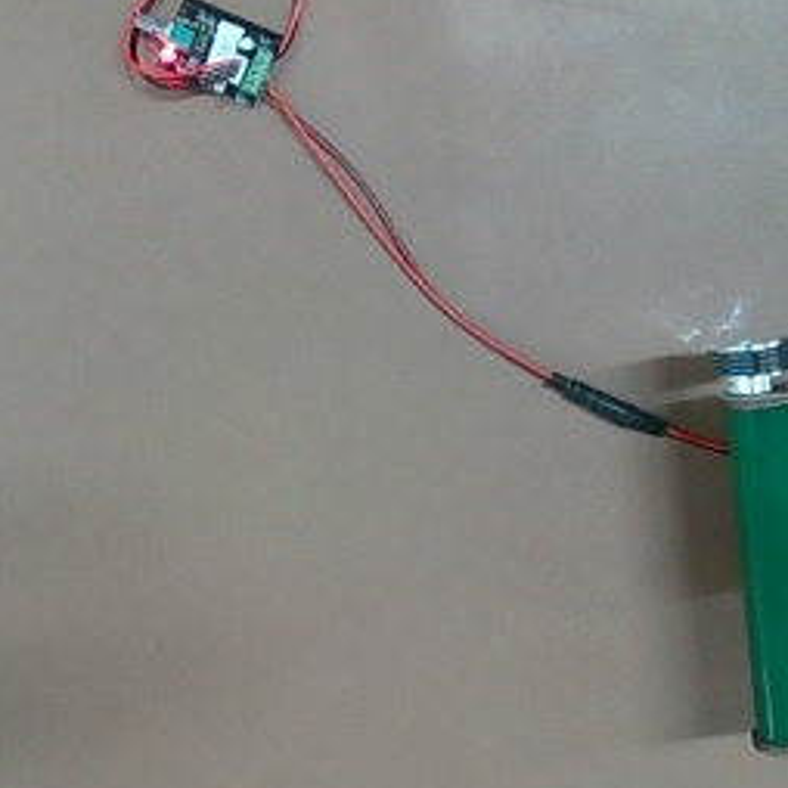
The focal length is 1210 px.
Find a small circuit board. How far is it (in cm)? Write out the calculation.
Pixel: (215, 38)
Edge pixels: (168, 30), (268, 72)
Apparent span = sqrt((268 - 168)^2 + (72 - 30)^2) = 108 px
True span ≈ 4.9 cm
Distance = focal length * true span / apparent span = 1210 * 4.9 / 108 = 54.9 cm
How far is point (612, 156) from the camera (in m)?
0.556
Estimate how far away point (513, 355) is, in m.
0.568
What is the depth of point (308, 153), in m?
0.559
